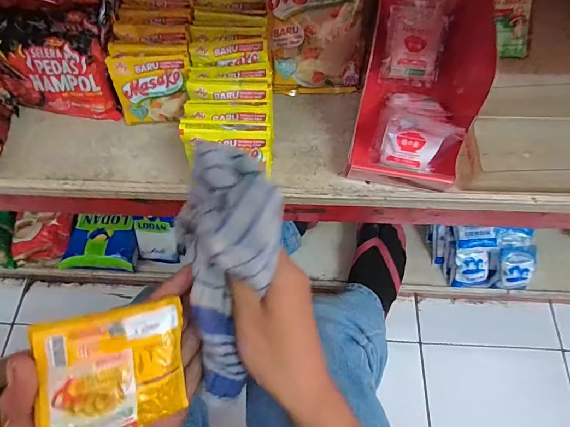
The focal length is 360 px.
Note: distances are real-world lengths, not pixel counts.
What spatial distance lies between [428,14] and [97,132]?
0.421 m

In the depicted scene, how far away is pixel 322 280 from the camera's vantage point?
779 mm

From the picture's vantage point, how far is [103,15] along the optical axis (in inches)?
15.17

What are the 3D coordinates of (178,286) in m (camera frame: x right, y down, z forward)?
(-0.077, 0.053, 0.260)

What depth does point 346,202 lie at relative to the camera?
0.392 meters

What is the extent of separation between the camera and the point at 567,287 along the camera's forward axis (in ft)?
2.606

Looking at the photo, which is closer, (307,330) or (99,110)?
(307,330)

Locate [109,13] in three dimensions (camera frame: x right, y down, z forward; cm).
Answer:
(-19.4, -22.0, 38.9)

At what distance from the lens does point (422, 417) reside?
739mm

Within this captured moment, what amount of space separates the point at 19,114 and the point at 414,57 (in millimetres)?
494

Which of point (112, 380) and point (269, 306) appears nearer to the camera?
point (112, 380)

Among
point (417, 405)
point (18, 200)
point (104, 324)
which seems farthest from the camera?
point (417, 405)

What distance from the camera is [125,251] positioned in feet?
2.407

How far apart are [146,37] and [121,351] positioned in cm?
34.4

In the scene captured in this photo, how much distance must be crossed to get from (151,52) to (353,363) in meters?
0.374

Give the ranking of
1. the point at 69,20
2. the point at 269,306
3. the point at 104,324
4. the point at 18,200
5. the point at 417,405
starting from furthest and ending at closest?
the point at 417,405 > the point at 18,200 > the point at 69,20 > the point at 269,306 > the point at 104,324

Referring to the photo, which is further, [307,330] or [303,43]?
[303,43]

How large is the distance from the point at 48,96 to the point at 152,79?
0.132 m

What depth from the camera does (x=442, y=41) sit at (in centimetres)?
44.7

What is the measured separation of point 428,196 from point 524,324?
2.169 ft

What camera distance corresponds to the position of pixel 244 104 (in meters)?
0.360

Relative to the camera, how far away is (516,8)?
0.448 m

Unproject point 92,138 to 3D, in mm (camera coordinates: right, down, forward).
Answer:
(-229, -89, 422)
